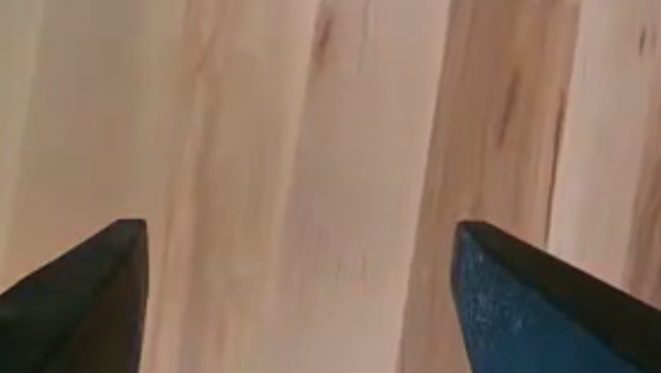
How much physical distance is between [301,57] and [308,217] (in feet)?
0.17

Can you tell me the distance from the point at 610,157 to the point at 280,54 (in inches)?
4.54

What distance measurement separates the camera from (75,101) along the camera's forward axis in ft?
0.79

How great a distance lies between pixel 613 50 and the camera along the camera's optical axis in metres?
0.26

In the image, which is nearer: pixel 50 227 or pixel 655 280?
pixel 50 227

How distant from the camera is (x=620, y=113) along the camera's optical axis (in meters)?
0.26

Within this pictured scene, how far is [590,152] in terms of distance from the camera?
0.26 metres

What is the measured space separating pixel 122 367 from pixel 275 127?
0.541 ft

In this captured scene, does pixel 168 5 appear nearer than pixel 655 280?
Yes

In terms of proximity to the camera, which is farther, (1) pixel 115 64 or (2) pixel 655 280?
(2) pixel 655 280

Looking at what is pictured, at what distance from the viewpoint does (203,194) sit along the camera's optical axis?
0.811ft

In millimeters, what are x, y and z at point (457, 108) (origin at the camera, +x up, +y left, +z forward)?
(26, -41, 256)

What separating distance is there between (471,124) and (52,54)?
141 millimetres

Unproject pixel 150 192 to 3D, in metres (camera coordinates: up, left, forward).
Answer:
(-0.002, 0.060, 0.245)

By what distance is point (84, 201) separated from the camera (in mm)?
243

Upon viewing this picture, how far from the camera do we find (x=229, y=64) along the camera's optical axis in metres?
0.25

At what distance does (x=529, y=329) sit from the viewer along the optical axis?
9.0cm

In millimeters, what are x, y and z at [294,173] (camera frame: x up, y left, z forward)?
(5, 13, 250)

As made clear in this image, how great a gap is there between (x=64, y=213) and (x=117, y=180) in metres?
0.02

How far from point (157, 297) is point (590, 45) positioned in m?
0.17

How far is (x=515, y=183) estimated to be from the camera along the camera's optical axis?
25.9cm
